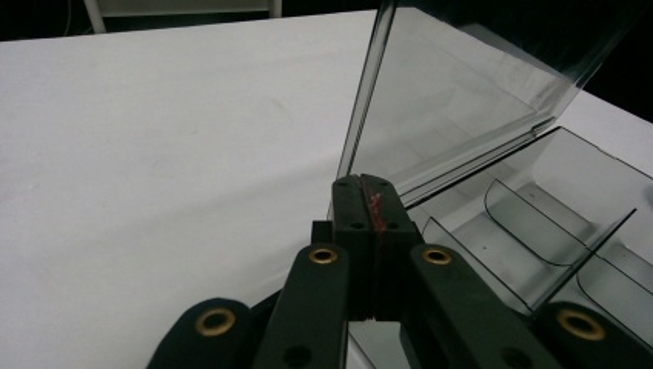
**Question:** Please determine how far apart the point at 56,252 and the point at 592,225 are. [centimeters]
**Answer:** 30.5 centimeters

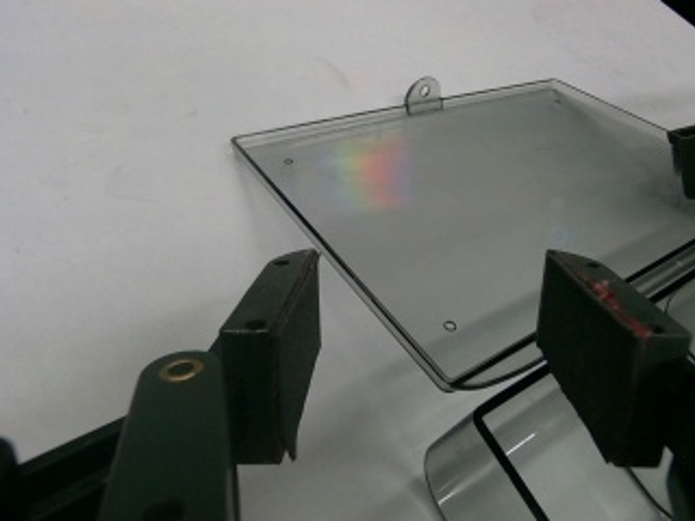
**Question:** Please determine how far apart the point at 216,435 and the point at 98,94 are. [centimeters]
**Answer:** 16.5 centimeters

